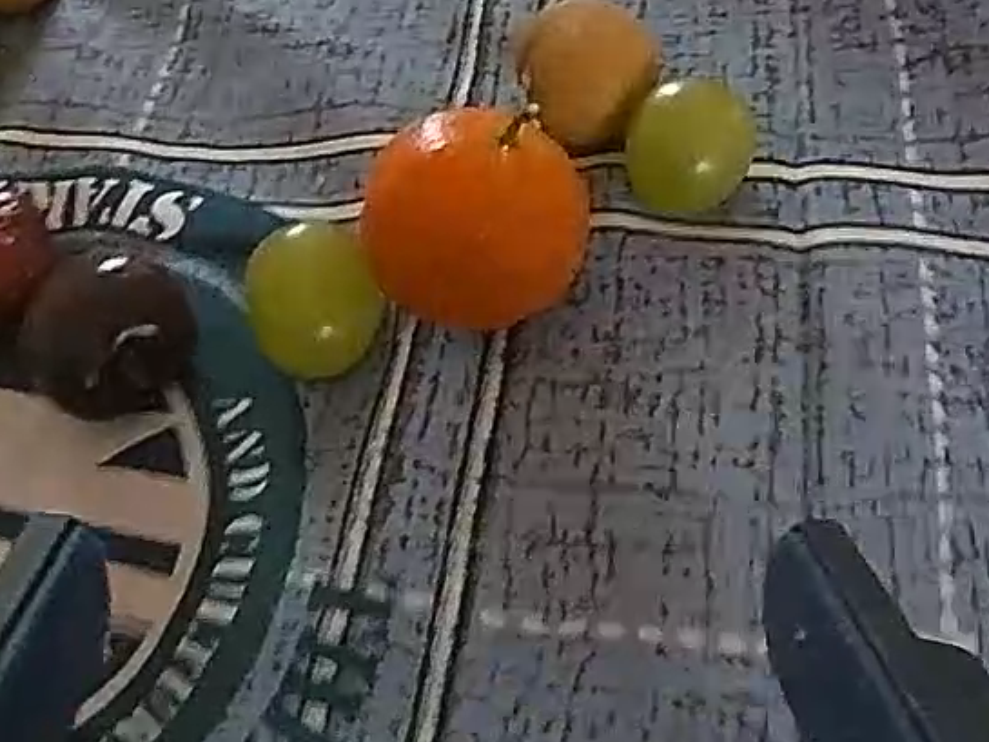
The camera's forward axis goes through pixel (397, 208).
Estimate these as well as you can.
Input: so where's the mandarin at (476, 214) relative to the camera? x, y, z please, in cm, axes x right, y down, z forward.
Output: (0.7, -0.4, 16.8)
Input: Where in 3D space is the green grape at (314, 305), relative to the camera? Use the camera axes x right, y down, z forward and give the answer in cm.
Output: (-1.9, 1.1, 17.8)
